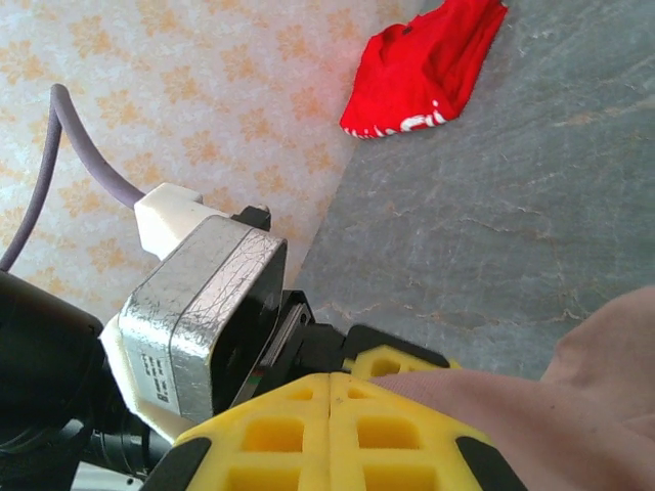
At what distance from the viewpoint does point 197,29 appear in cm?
58.0

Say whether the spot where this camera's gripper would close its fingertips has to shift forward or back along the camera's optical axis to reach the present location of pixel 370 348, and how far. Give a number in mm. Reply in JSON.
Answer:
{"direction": "forward", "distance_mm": 58}

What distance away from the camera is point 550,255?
0.305 m

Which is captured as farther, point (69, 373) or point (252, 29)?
point (252, 29)

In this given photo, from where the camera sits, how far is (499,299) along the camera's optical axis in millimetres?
329

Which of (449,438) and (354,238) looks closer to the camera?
(449,438)

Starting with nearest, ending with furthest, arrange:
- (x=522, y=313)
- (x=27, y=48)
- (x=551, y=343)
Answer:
1. (x=551, y=343)
2. (x=522, y=313)
3. (x=27, y=48)

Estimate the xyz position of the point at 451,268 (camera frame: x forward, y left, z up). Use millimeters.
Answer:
(387, -116, -26)

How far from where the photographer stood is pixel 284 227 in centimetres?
71.1

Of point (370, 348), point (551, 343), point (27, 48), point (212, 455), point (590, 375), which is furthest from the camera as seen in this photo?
point (27, 48)

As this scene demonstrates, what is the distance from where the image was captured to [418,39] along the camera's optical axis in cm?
52.4

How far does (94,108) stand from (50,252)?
0.699ft

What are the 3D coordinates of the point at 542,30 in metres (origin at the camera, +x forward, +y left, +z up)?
(0.396, -0.211, 0.212)

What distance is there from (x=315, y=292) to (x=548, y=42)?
1.378ft

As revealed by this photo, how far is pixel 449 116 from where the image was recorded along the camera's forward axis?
1.511 feet

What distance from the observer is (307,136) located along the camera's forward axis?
0.685 metres

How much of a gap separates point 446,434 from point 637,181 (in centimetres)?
29.0

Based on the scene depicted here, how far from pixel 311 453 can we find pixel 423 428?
0.065 feet

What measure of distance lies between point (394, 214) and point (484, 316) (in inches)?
7.81

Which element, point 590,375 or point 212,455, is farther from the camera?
point 590,375

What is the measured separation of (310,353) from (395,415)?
0.268ft

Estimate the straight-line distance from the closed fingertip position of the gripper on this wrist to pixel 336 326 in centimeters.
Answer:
43.7

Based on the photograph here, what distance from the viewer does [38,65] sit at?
52.0cm

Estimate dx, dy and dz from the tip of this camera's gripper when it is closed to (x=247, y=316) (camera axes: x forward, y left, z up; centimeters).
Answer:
(0.6, 2.1, 1.7)

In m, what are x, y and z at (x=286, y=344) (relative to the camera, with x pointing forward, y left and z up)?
(0.151, 0.017, -0.039)

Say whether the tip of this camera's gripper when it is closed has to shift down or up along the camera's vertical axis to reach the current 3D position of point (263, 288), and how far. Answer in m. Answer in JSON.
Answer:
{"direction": "up", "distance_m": 0.023}

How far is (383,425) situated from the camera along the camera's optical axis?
0.071 m
